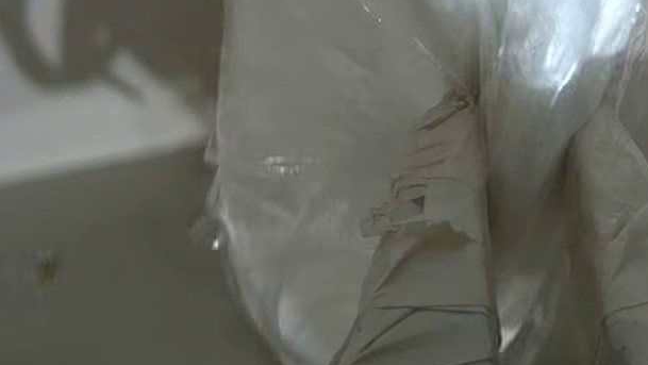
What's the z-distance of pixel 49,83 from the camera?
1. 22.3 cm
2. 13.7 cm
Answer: 1
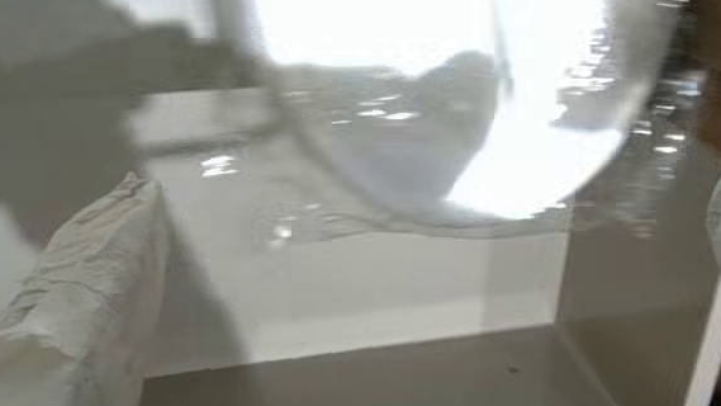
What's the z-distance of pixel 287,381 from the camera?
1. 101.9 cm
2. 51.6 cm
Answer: 2
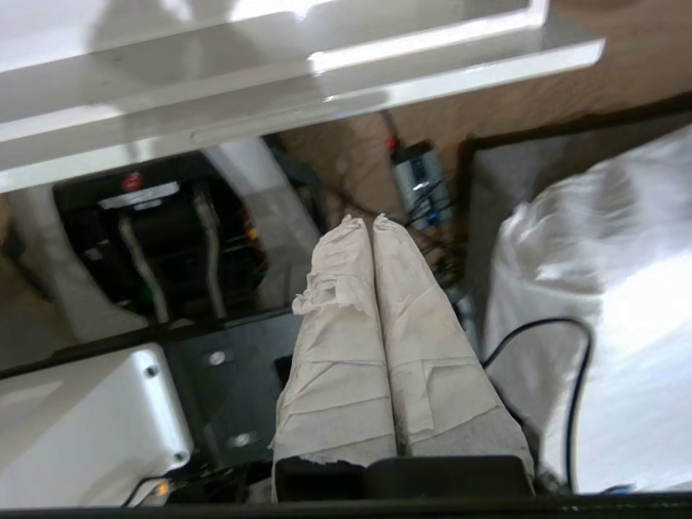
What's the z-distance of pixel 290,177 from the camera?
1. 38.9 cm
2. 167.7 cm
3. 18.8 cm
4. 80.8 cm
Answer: 4
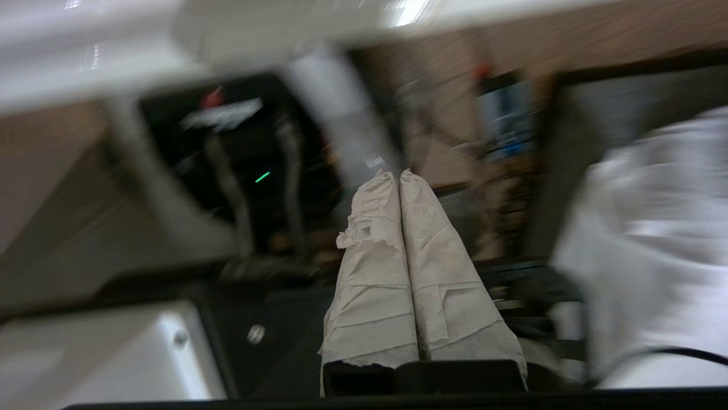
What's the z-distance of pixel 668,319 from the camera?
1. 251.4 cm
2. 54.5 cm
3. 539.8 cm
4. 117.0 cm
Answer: 2
